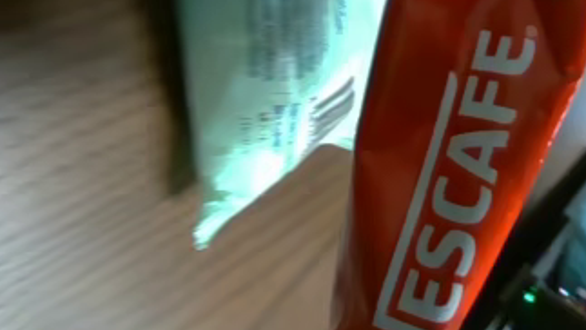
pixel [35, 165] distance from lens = 10.5 cm
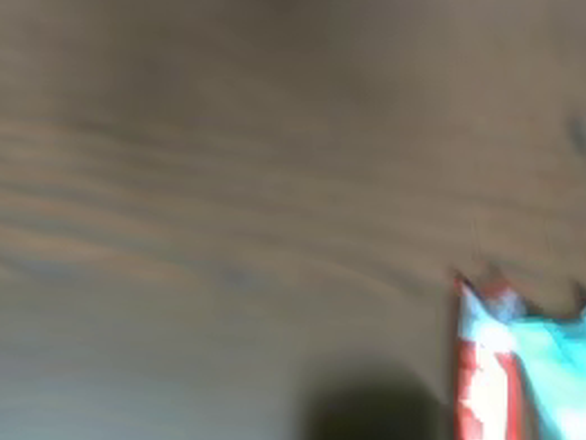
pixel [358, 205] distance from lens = 34.0 cm
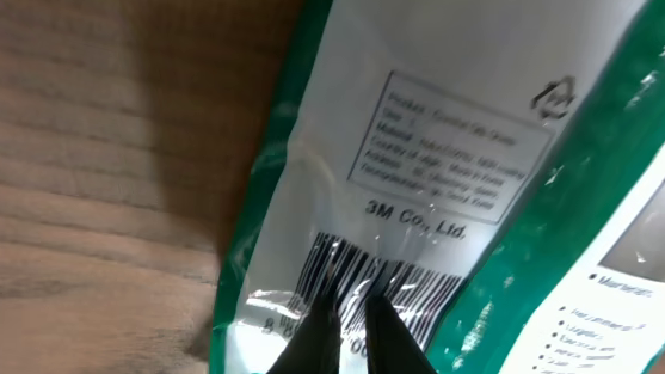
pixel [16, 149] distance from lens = 8.2 cm
